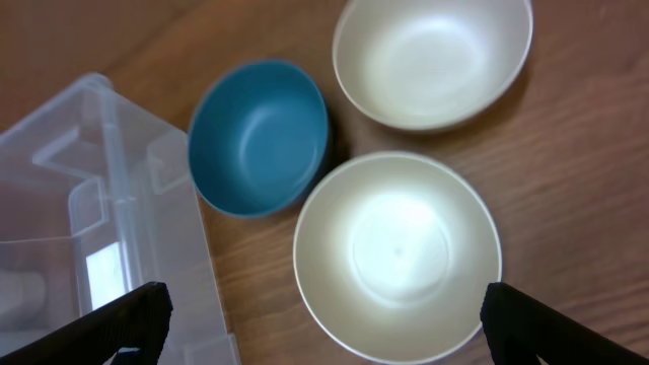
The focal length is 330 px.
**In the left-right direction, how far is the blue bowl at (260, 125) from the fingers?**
Approximately 7.8 cm to the left.

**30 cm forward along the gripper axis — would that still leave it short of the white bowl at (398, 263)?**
no

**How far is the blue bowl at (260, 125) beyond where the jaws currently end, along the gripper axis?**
About 32.7 cm, forward only.

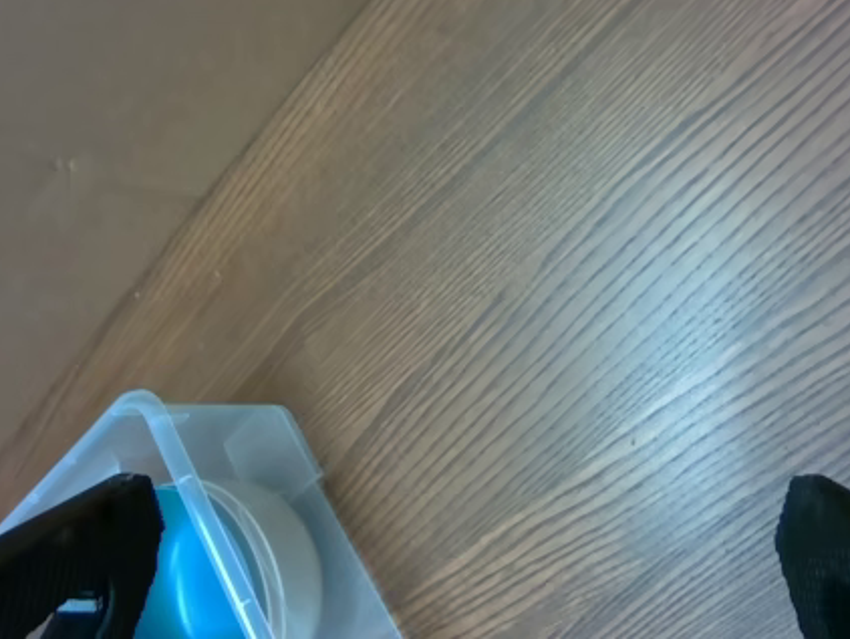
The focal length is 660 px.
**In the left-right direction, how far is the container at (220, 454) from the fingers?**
Approximately 17.6 cm to the left.

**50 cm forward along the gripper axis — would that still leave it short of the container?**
no

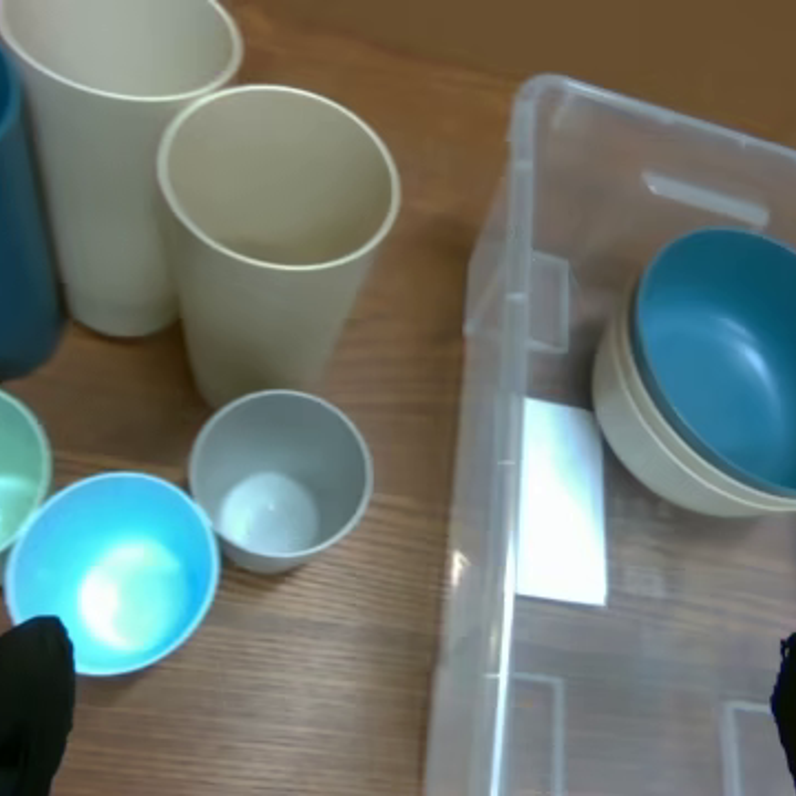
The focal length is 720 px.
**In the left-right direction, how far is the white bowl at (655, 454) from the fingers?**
Approximately 12.3 cm to the right.

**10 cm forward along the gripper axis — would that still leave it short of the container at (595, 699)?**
yes

